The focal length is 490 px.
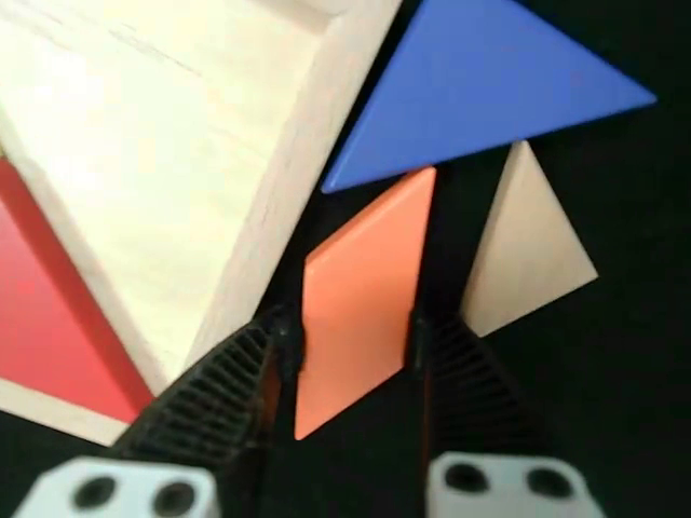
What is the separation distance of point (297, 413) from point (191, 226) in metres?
0.06

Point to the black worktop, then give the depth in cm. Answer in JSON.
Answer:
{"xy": [604, 378], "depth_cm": 12.8}

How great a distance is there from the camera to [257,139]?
0.10m

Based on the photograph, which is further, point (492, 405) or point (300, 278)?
point (300, 278)

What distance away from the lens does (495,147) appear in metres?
0.10

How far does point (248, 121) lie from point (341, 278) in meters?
0.04

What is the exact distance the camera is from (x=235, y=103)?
0.328ft

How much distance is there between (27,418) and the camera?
12.1 cm

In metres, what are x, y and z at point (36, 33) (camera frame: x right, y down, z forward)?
(-0.059, -0.042, 0.095)

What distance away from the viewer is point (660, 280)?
11.8cm

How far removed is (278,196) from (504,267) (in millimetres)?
53

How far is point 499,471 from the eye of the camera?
0.246 feet

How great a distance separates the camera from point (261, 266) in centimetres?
10.9

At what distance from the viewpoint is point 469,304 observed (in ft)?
0.38

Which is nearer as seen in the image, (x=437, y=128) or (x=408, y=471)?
(x=437, y=128)

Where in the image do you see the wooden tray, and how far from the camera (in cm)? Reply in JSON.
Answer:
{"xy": [293, 182], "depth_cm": 10.3}

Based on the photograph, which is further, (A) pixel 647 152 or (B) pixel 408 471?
(B) pixel 408 471

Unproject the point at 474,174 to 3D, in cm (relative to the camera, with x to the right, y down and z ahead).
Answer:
(3.0, -1.7, 10.8)

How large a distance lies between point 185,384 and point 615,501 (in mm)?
129

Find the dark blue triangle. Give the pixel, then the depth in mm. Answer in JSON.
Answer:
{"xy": [474, 82], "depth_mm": 94}

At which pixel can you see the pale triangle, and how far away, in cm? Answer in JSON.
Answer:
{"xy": [523, 242], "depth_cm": 10.9}
